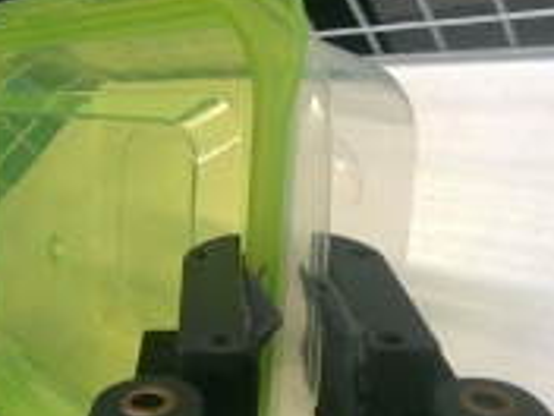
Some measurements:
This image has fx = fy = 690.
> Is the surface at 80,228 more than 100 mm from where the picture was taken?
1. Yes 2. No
1
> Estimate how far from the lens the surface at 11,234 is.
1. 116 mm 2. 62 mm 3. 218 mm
3
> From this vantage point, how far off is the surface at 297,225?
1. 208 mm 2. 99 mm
2
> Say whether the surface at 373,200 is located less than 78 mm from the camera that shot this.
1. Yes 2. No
2
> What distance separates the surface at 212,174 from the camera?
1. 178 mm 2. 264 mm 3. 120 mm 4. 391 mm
1
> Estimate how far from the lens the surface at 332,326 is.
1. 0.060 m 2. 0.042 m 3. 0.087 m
3
